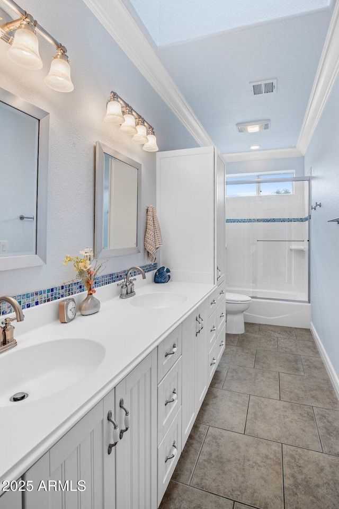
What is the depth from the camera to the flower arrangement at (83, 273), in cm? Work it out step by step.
Edge pixels: (65, 256), (94, 292)
Actual size across the line of sight ~ 23.8 cm
Apparent size = sqrt((94 - 65)**2 + (292 - 256)**2) = 46 px
Focal length ~ 270 px
Distance = focal length * actual size / apparent size = 270 * 23.8 / 46 = 139.7 cm
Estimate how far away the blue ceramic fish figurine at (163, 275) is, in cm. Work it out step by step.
Edge pixels: (162, 266), (162, 283)
Actual size across the line of sight ~ 14.3 cm
Apparent size = 283 - 266 = 17 px
Distance = focal length * actual size / apparent size = 270 * 14.3 / 17 = 227.1 cm
